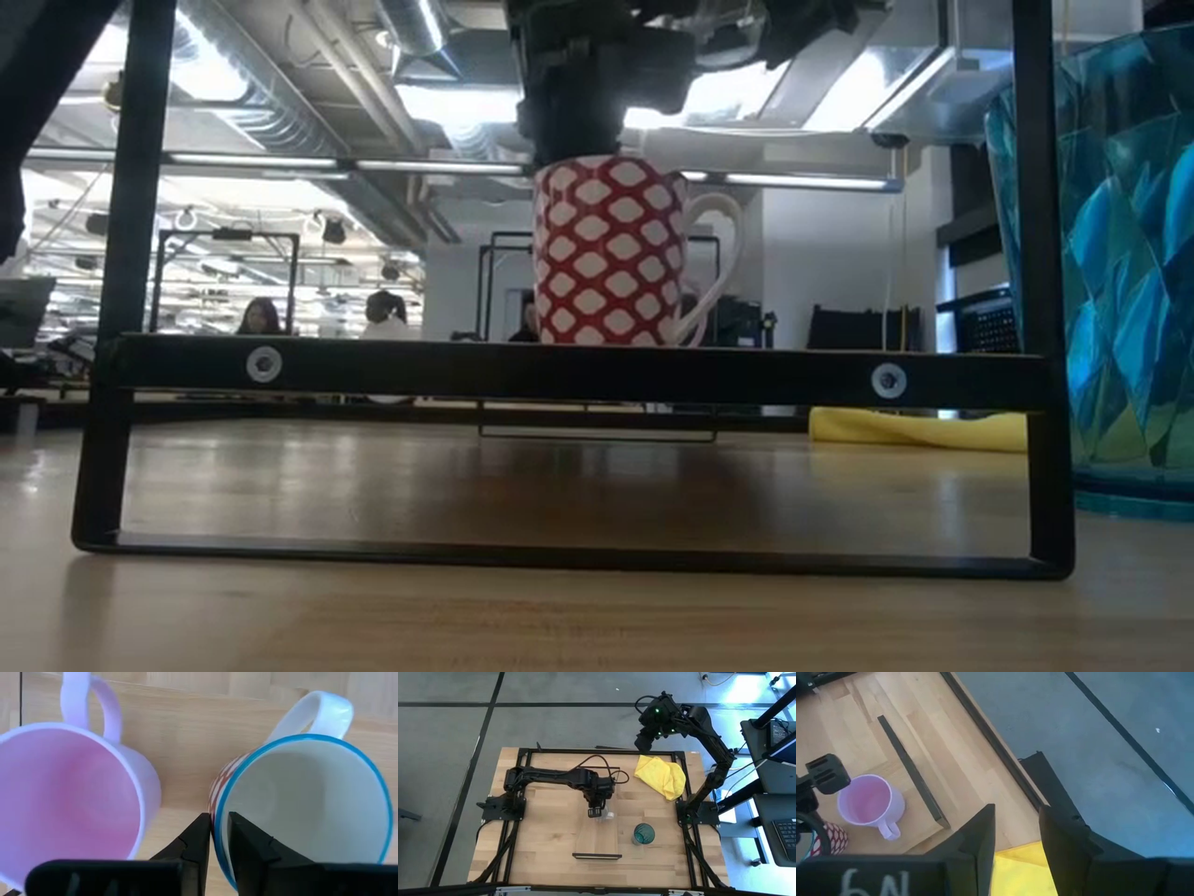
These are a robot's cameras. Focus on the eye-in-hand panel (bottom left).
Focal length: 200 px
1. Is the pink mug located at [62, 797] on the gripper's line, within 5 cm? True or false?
false
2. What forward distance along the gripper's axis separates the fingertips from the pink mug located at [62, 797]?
3.8 cm
